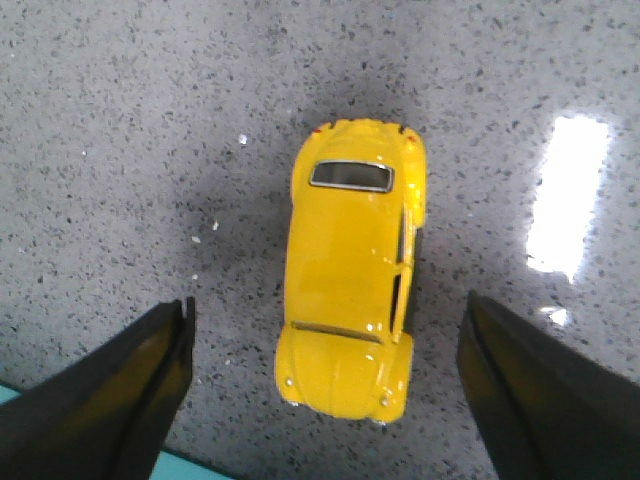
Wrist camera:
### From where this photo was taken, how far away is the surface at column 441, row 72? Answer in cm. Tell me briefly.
Estimated at 17.9 cm.

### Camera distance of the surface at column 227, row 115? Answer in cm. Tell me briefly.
20.0 cm.

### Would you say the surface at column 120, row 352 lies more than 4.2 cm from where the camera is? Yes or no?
Yes.

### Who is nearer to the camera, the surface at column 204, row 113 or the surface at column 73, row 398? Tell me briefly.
Should be the surface at column 73, row 398.

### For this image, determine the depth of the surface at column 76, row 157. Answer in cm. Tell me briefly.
21.9 cm.

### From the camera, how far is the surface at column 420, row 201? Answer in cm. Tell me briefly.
Approximately 16.4 cm.

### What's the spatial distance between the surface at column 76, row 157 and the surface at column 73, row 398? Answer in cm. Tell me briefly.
It's about 17.4 cm.

